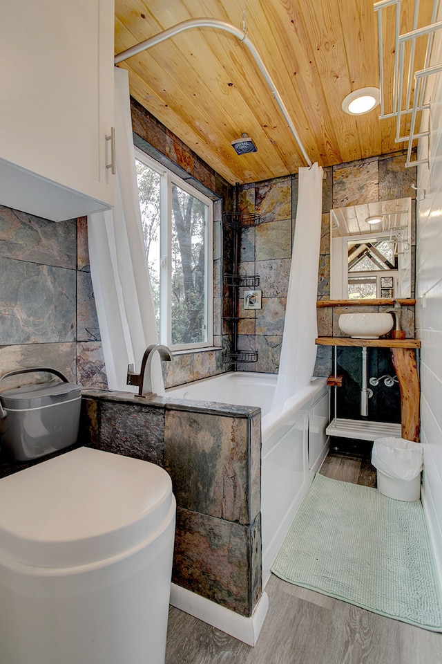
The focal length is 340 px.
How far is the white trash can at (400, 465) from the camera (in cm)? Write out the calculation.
Edges: (397, 438), (397, 500)
Real size ≈ 35.9 cm
Size in pixels = 500 - 438 = 62 px
Depth = focal length × real size / size in pixels = 340 × 35.9 / 62 = 196.9 cm
